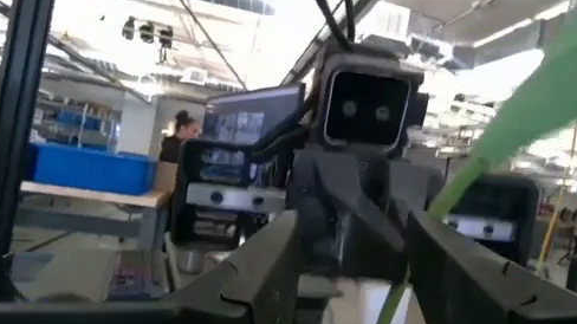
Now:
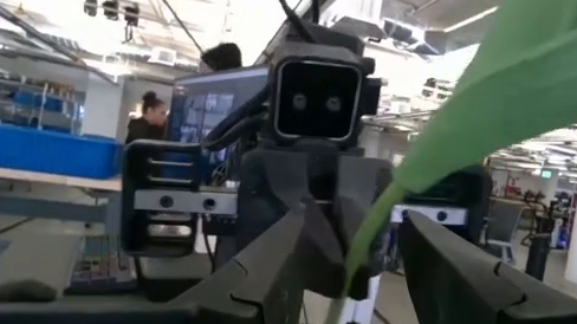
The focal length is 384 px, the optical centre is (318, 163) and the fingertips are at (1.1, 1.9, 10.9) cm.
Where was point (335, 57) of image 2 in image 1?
[384, 66]
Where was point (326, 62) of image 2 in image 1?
[376, 71]
